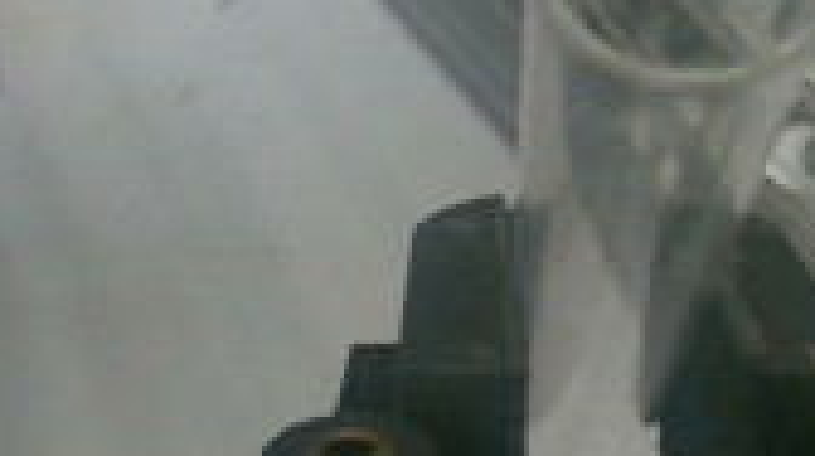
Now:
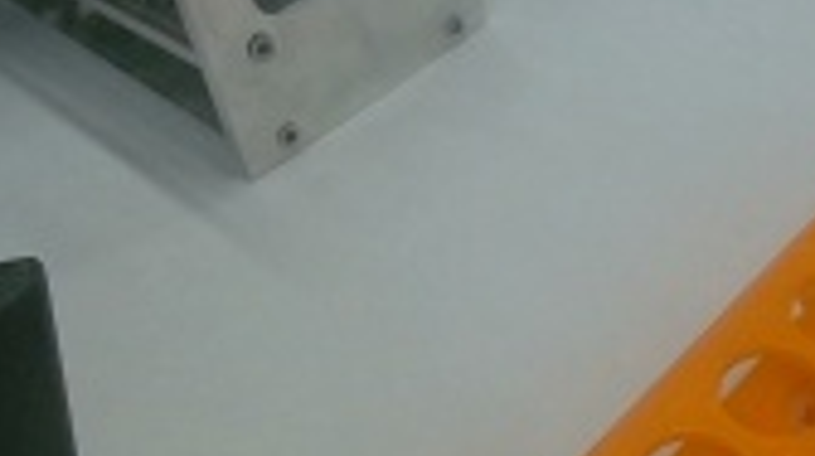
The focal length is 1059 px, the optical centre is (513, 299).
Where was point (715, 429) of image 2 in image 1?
out of view
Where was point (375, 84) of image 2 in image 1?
out of view
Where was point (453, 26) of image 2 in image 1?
out of view
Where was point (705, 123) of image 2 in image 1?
out of view
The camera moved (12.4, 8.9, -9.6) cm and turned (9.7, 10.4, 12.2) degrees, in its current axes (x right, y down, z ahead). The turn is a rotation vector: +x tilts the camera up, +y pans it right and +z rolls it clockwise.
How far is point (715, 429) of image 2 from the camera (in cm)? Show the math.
Match in image 1: out of view, so can't triangulate
Estimated depth: about 17.2 cm
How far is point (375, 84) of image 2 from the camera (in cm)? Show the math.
Match in image 1: out of view, so can't triangulate
Estimated depth: about 33.0 cm
